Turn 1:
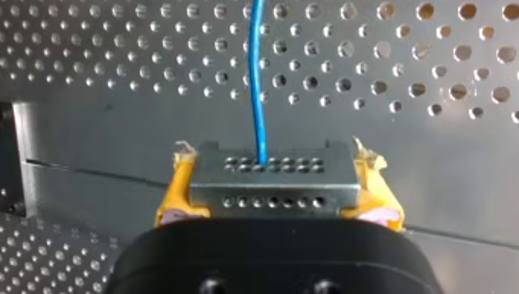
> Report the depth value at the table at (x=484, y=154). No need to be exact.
23cm
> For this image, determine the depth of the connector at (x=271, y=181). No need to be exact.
12cm
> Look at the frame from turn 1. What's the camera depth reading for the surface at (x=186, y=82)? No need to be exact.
30cm
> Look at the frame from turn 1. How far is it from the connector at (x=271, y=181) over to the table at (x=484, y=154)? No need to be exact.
16cm
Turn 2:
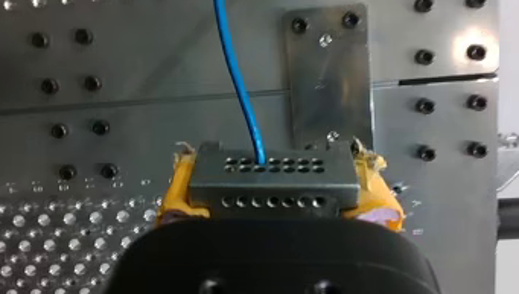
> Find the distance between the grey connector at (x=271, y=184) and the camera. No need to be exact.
12cm
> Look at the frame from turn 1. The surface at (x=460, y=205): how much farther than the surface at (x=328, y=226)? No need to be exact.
16cm
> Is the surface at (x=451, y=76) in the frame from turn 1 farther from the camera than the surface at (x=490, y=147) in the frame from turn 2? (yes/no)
no
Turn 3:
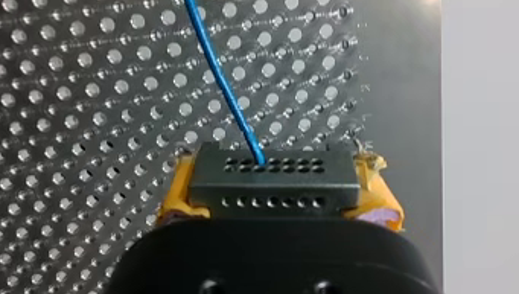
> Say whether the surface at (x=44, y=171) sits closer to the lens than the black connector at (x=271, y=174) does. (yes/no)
no
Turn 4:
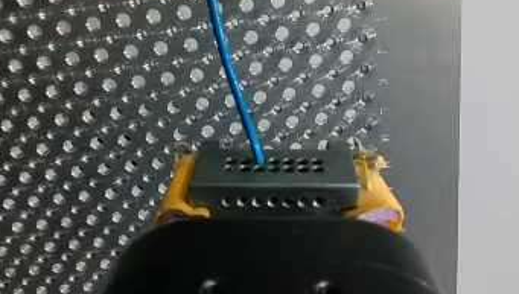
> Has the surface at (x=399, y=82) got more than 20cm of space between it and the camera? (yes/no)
yes
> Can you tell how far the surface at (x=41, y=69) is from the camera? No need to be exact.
31cm
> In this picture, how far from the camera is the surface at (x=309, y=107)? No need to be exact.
31cm
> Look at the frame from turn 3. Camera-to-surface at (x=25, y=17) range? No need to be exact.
30cm
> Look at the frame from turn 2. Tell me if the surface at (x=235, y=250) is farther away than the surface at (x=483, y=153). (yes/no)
no
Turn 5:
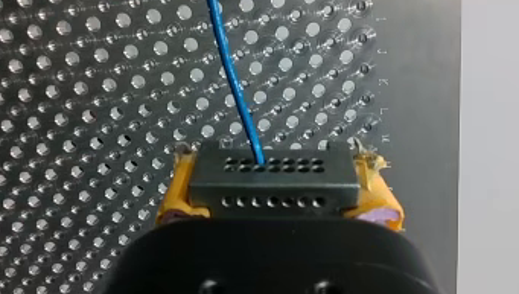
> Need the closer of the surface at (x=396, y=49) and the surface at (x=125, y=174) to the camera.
the surface at (x=396, y=49)
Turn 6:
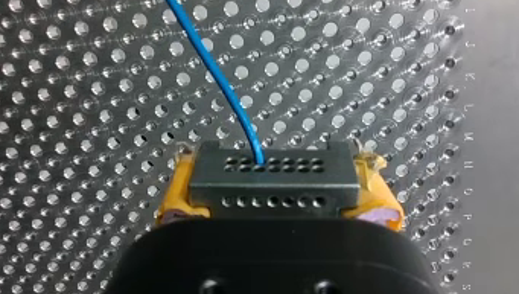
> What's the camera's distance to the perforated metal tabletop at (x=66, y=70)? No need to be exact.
31cm
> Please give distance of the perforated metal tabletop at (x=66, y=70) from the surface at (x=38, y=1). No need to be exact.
5cm
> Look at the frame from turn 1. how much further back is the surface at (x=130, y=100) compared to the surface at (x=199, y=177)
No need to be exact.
21cm
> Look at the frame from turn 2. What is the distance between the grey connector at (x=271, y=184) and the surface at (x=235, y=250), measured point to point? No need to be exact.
4cm
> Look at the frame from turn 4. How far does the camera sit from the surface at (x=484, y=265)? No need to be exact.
35cm
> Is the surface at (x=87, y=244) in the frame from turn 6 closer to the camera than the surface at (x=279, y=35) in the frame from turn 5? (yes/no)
no
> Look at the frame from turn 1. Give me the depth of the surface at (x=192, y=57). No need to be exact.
30cm
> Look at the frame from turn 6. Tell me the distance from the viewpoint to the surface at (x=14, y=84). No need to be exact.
32cm
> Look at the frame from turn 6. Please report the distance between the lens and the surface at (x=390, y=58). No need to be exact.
28cm
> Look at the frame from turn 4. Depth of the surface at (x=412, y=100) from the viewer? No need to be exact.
30cm
